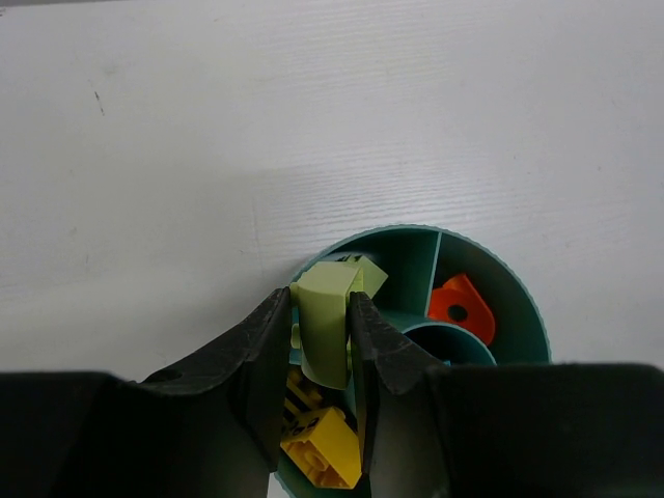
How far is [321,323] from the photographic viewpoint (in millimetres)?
140

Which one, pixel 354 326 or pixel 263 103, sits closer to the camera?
pixel 354 326

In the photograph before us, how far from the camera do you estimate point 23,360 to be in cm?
24.3

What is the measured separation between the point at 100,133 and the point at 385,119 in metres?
0.192

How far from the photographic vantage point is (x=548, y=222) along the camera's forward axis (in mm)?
315

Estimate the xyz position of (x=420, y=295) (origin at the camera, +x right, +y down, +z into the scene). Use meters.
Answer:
(0.042, 0.020, 0.200)

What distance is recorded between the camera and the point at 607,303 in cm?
32.0

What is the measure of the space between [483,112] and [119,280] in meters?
0.286

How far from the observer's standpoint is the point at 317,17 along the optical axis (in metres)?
0.290

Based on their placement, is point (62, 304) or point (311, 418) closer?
point (311, 418)

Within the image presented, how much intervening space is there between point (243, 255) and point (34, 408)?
0.793 feet

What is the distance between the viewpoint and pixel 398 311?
0.215 meters

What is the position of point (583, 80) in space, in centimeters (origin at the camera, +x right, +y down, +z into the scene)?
(20.3, -14.3, 32.8)

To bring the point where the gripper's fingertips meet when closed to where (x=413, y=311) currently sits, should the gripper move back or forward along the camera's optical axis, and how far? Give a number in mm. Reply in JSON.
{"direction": "forward", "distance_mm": 54}

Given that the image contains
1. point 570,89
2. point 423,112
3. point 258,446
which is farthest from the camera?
point 570,89

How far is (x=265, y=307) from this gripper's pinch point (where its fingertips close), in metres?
0.030

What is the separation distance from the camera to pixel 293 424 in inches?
8.01

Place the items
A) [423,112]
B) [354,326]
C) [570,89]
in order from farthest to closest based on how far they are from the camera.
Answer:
[570,89] > [423,112] > [354,326]

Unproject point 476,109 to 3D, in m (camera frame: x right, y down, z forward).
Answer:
(0.109, -0.111, 0.309)

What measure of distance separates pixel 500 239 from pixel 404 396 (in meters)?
0.291

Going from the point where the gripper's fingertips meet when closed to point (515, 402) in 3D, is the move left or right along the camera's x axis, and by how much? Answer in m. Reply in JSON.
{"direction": "right", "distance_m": 0.020}

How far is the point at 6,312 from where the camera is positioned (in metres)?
0.242

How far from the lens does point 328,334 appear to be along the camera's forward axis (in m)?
0.141

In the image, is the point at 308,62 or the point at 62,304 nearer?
the point at 62,304

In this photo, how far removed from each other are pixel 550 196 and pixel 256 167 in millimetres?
226

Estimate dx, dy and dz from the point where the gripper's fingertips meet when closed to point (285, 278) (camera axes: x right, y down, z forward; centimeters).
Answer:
(-2.7, 0.0, 12.6)

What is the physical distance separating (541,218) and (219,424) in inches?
12.37
